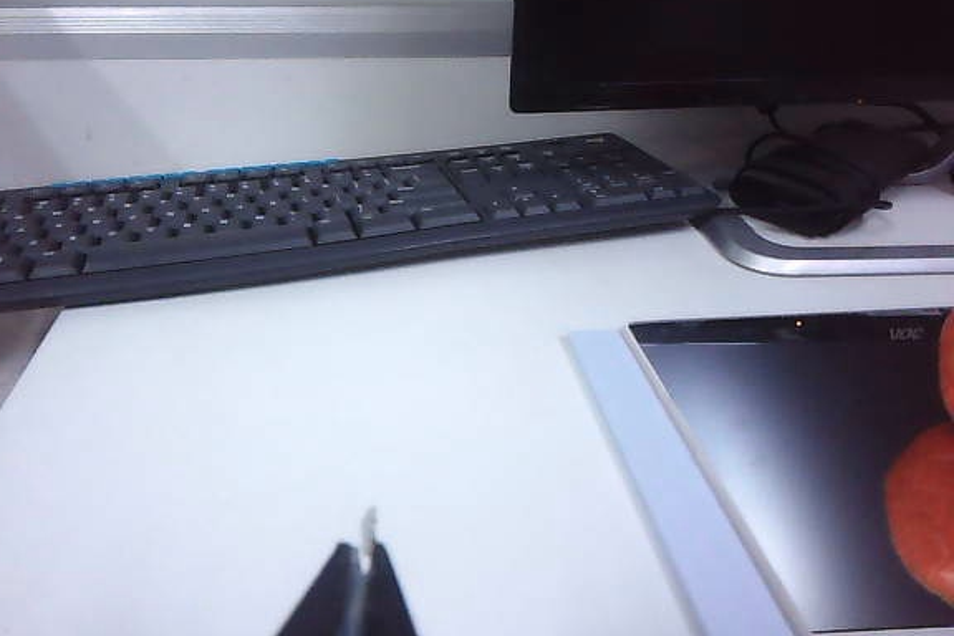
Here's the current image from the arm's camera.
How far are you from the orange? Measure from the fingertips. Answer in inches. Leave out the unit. 9.7
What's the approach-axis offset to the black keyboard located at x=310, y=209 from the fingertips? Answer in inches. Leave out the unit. 12.7
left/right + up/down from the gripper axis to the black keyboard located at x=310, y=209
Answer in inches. 2.6 to the left, then 3.8 down
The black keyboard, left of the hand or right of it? left
